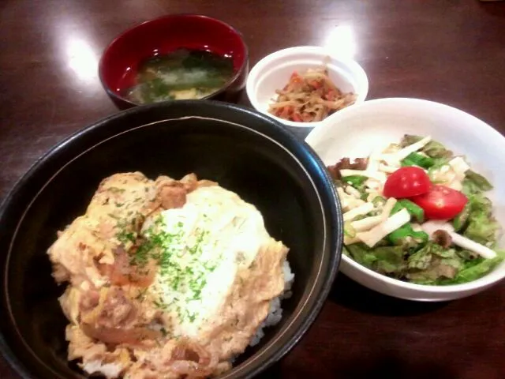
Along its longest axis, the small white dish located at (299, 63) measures 0.09 meters.
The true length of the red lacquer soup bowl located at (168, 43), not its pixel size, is 0.10 meters.
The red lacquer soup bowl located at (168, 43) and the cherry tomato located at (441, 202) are 0.23 meters apart.
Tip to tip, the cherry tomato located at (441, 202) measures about 0.03 meters.
